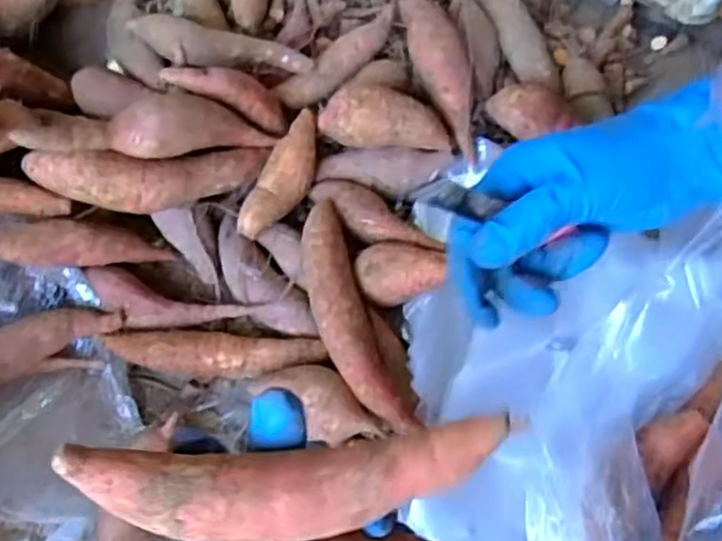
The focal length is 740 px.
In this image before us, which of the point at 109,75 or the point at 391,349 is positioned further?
the point at 109,75

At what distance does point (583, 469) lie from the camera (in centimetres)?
42.8

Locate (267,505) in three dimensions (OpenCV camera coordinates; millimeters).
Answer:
(-32, 79, 253)

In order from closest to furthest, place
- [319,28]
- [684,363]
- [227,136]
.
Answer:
[684,363] → [227,136] → [319,28]

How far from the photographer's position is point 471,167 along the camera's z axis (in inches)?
19.03

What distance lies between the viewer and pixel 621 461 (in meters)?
0.422

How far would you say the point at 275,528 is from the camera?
0.256 meters

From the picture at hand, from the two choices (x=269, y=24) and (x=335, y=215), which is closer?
(x=335, y=215)

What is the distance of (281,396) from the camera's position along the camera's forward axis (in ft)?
0.875

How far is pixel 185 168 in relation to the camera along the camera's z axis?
0.458m

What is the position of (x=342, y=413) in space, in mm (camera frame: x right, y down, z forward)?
(-12, 80, 425)

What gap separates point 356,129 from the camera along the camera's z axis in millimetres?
475

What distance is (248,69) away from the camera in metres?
0.509

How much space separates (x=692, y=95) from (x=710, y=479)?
0.570 ft

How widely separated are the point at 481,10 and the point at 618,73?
0.358 feet

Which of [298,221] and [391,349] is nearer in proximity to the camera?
[391,349]

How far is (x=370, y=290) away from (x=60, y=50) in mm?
317

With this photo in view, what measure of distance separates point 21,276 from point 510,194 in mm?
311

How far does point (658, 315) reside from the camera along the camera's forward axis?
1.309 feet

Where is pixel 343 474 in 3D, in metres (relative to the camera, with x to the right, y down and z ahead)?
(-0.007, 0.069, 0.256)

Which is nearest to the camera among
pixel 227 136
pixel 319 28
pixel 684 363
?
pixel 684 363

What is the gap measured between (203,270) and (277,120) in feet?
0.379

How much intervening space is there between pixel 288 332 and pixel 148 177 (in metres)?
0.131
